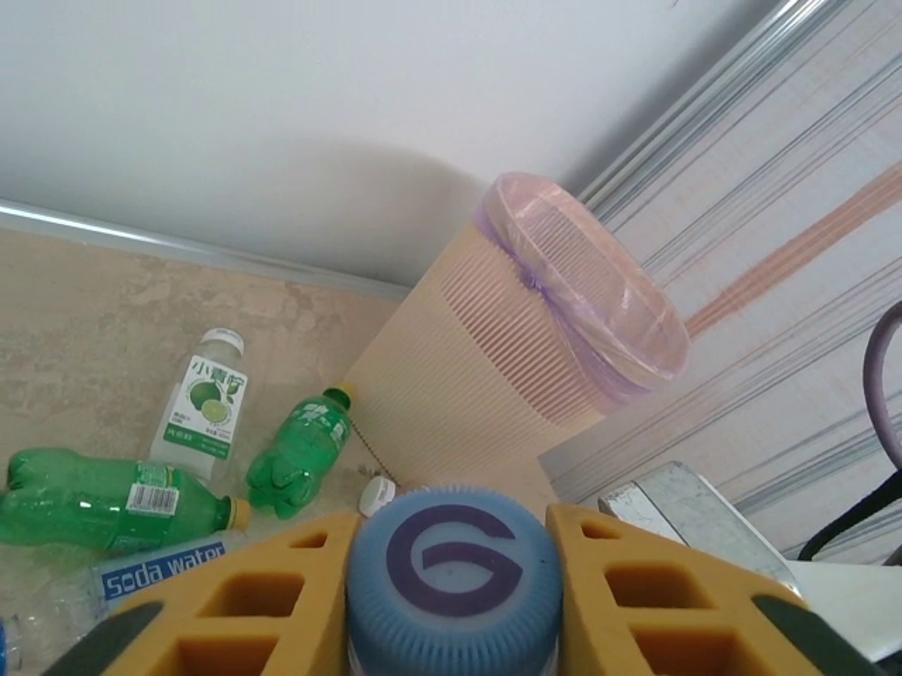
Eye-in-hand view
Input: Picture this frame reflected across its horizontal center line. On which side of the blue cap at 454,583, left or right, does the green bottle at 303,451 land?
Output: Left.
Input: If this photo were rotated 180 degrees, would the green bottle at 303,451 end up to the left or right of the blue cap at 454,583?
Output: Right.
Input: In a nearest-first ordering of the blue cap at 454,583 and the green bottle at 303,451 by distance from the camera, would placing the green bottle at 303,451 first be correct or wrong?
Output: Wrong.
